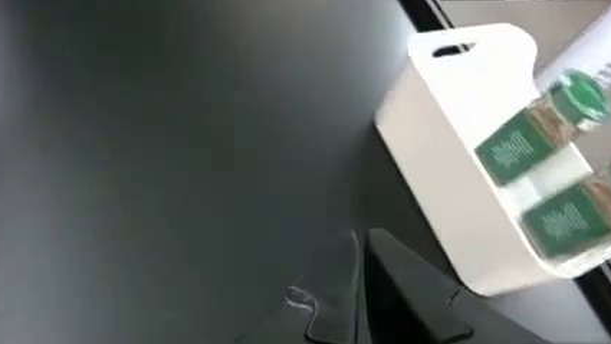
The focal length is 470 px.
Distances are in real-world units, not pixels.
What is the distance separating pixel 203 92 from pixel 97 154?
9.2cm

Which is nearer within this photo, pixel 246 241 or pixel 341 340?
pixel 341 340

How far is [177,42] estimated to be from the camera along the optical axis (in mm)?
379

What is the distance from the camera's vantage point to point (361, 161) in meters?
0.377

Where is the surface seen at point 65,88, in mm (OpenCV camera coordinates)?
(-165, -58, 329)

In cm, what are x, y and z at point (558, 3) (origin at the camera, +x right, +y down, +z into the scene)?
(130.2, -86.5, 234.7)

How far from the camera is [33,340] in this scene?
0.251m

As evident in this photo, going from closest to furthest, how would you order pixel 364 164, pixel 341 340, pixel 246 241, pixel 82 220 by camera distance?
pixel 341 340
pixel 82 220
pixel 246 241
pixel 364 164

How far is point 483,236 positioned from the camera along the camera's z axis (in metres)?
0.313

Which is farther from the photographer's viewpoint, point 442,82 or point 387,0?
point 387,0

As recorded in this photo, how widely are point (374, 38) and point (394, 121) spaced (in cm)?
12.5

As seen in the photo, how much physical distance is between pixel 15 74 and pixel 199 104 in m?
0.122

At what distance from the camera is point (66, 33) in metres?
0.351

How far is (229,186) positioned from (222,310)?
8.5 centimetres

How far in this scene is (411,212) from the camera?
0.368m

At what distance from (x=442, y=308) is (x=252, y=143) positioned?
29.5cm

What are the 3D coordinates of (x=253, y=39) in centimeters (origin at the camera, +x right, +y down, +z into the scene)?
(-4.4, -11.4, 40.6)

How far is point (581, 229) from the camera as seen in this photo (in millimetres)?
336

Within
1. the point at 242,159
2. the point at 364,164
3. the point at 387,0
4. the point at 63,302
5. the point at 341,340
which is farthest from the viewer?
the point at 387,0

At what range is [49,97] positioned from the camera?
322mm

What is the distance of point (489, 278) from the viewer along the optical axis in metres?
0.324

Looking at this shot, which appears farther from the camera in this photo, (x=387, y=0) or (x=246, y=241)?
(x=387, y=0)

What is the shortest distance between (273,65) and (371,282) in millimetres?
328
